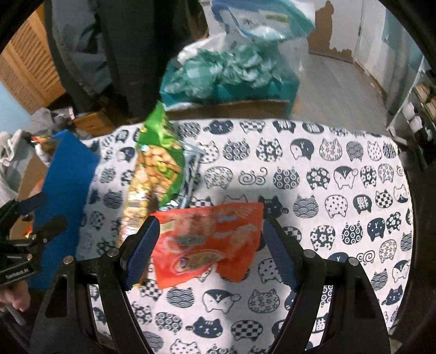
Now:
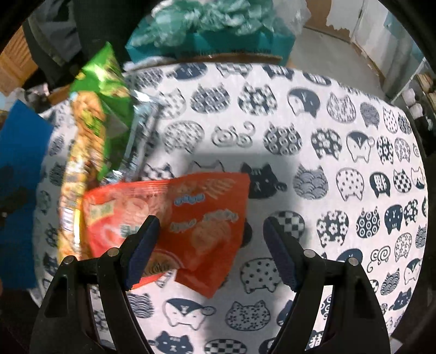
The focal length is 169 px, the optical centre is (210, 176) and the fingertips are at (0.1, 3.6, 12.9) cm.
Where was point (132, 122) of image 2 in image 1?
[184, 167]
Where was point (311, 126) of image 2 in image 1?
[307, 167]
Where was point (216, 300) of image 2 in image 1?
[241, 288]
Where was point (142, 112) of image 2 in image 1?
[190, 159]
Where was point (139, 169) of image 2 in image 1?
[189, 199]
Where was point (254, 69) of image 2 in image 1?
[266, 125]
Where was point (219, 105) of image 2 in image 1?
[243, 155]
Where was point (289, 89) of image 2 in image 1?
[291, 140]
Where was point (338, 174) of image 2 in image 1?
[326, 199]
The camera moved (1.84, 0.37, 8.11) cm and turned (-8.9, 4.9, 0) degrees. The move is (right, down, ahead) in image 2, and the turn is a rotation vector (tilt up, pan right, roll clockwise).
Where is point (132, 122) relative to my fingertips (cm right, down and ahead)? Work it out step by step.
Same point in image 1: (184, 167)
Lens distortion: too large to triangulate
Estimated depth ≈ 14.3 cm
Right of the camera ≈ -7.5 cm
Down from the camera ≈ -5.1 cm
Offset = (right, down, depth) - fingertips = (-7.5, -5.1, 14.3) - (0.1, 3.6, 12.9) = (-7.6, -8.7, 1.4) cm
Between the fingers? no
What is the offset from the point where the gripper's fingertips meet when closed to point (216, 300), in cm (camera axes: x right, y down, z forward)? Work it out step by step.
Same point in image 1: (241, 288)
Lens distortion: noticeable, but triangulation still works here
With the camera's turn undone = (241, 288) rotated by (8.9, -4.9, 0) degrees = (224, 253)
Shift in y = 253 - 300 = -47 px
Pixels from centre = 253 - 176 = 77 px
Depth = (focal length · move down - pixels from centre · move ahead) / shift = (169 · 0.37 - 77 · 8.11) / (-47) = (62.53 - 624.47) / (-47) = -561.94 / (-47) = 12.0 cm
Right of the camera ≈ 0.5 cm
Down from the camera ≈ 11.0 cm
Offset = (right, down, depth) - fingertips = (0.5, 11.0, 12.0) - (0.1, 3.6, 12.9) = (0.4, 7.4, -0.9) cm
Between the fingers? no
